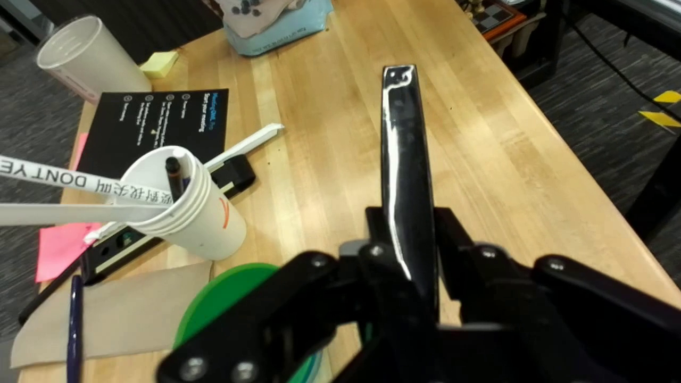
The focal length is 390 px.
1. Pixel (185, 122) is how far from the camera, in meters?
0.513 m
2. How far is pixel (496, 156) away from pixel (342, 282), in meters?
0.303 m
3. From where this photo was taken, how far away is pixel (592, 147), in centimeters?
141.1 cm
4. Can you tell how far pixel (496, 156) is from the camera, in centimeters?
37.4 cm
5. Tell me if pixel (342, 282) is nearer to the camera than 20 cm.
Yes
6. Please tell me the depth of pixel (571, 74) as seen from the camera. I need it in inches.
63.2 in
